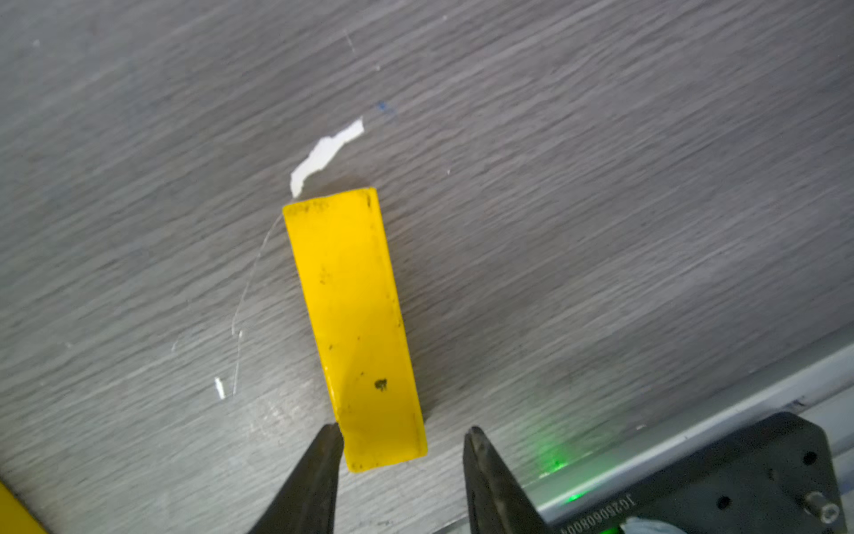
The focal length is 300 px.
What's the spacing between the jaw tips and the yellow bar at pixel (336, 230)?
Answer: My estimate: 6.6 cm.
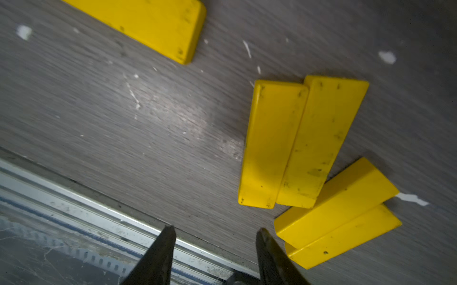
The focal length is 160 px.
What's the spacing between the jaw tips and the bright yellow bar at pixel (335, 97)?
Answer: My estimate: 10.0 cm.
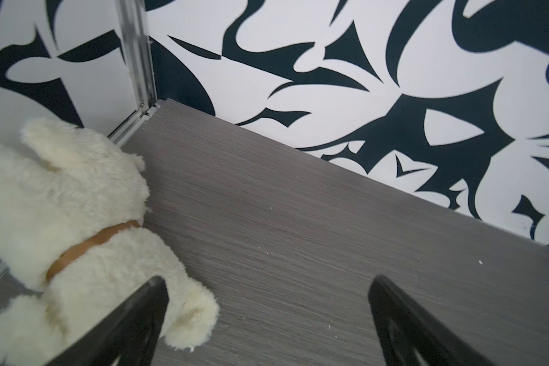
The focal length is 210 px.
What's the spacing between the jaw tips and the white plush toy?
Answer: My estimate: 21.1 cm.
